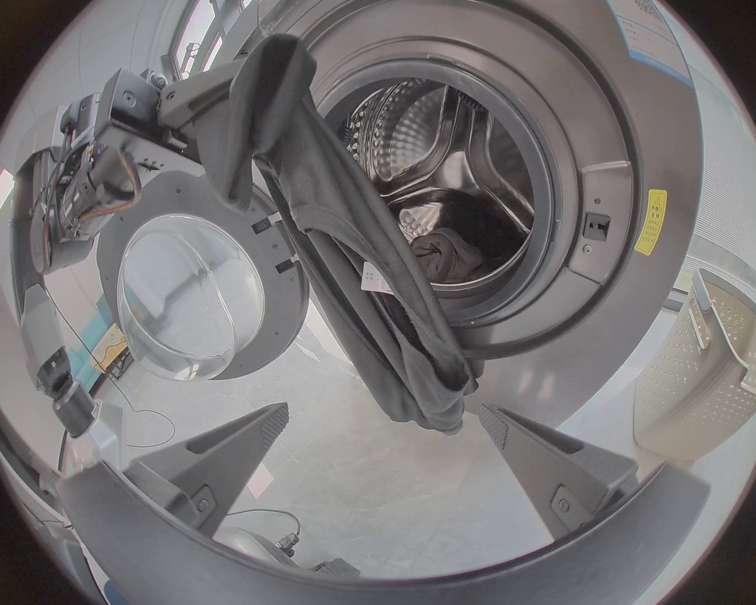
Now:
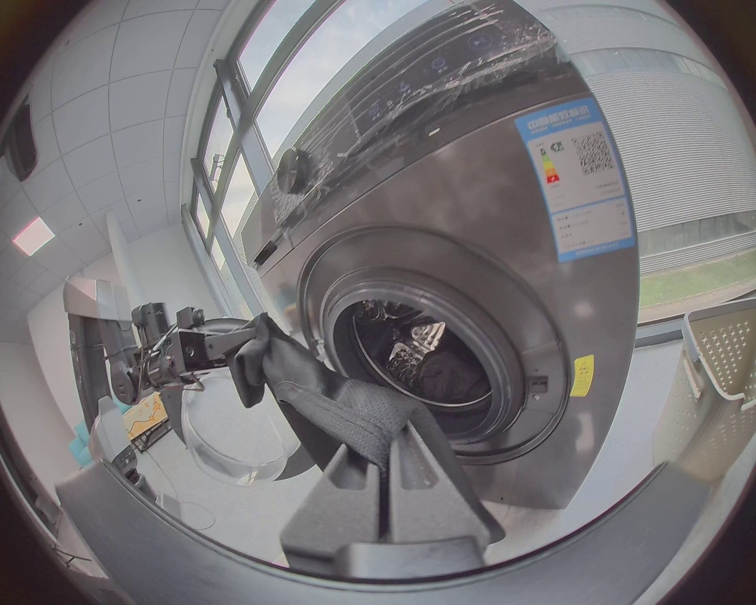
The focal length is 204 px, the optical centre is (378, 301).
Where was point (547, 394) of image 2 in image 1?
[603, 245]
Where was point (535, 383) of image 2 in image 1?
[592, 224]
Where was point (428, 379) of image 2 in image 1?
[419, 257]
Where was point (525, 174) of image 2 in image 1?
out of view
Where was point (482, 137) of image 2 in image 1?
out of view
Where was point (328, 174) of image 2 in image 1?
out of view
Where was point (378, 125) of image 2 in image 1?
out of view
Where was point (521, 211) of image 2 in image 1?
out of view
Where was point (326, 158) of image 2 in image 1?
out of view
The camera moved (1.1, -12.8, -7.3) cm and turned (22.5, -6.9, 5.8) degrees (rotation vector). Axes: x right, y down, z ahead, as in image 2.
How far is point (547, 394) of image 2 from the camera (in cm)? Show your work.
Same point in image 1: (603, 245)
Lens distortion: too large to triangulate
Depth ≈ 17.8 cm
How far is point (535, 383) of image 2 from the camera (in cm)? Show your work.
Same point in image 1: (592, 224)
Lens distortion: too large to triangulate
Depth ≈ 18.4 cm
